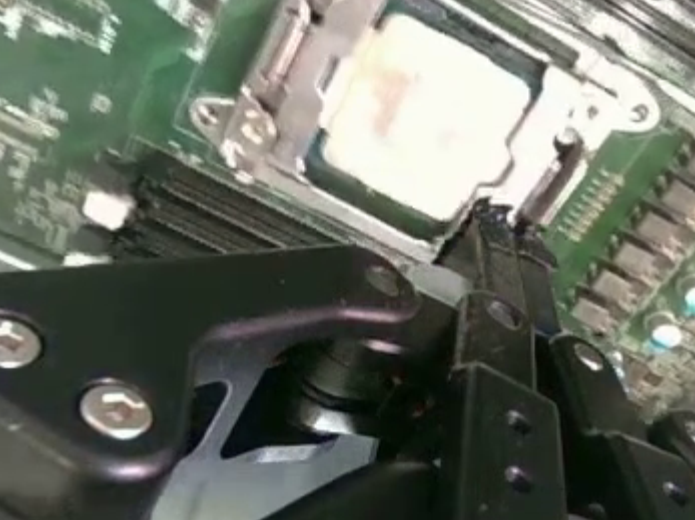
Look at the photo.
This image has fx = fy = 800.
How far off is the spot at pixel (573, 269) from whoever took this picture, in cm? Just the number. 21.8
Is the locking lever @ (549, 183) nearer to the camera than the spot at pixel (519, 355), or the other way round? spot at pixel (519, 355)
What's the depth to the spot at pixel (185, 299), in cm? Just the number. 9.0
Find the distance between the locking lever @ (549, 183) and the cpu cover @ (269, 49). (Unit: cm) Just the number. 7.6
Is the spot at pixel (279, 203) located more distant from the camera compared to the spot at pixel (379, 513)? Yes
depth of the cpu cover @ (269, 49)
(Unit: cm) Just the number. 19.4
